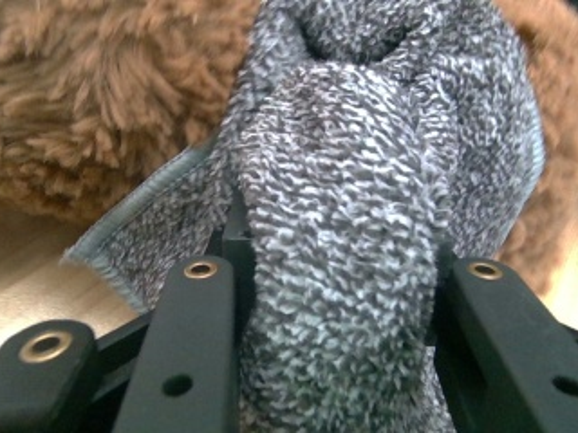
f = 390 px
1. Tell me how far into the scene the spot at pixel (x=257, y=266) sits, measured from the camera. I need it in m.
0.075m
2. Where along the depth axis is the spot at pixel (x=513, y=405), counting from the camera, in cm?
5.0cm
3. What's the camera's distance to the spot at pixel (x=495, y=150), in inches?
3.8in
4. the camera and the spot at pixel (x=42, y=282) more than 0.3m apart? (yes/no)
no
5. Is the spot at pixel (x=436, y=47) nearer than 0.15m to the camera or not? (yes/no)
yes
